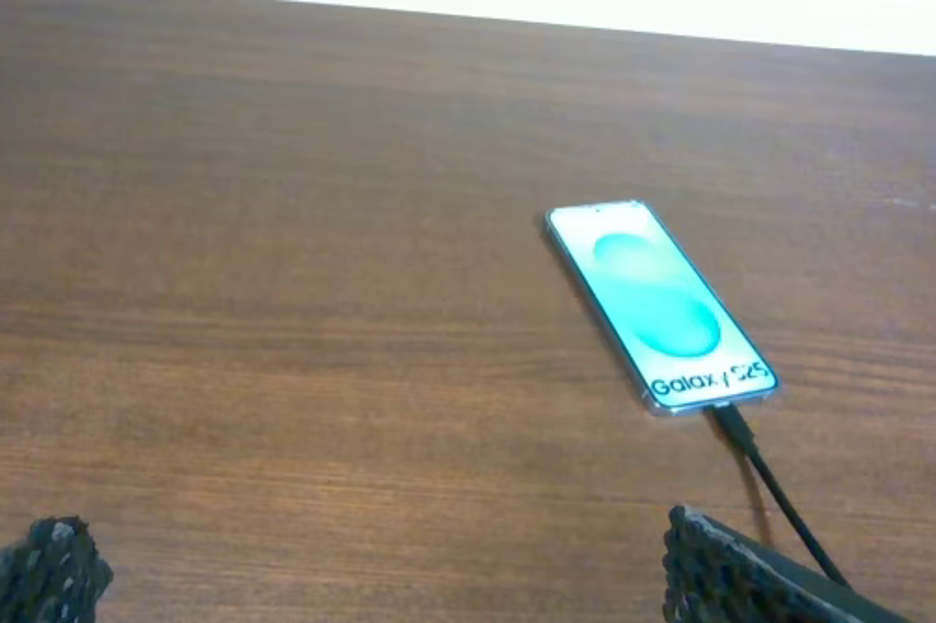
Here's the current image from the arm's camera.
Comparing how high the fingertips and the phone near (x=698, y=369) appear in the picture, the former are lower.
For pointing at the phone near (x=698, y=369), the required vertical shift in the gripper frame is down.
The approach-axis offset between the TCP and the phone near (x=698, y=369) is 19.3 centimeters.
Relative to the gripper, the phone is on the right.
